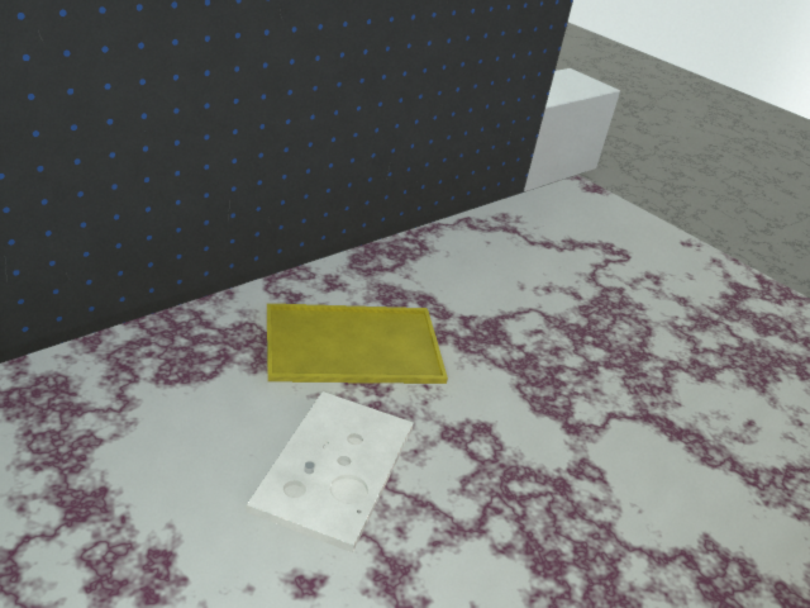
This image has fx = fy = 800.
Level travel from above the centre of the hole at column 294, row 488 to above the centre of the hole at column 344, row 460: 3 inches
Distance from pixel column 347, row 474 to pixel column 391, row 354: 10 inches
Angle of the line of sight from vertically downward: 55°
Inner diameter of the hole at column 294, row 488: 1 inch
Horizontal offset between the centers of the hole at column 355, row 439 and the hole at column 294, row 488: 4 inches
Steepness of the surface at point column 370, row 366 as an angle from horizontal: 1°
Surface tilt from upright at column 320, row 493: 90°
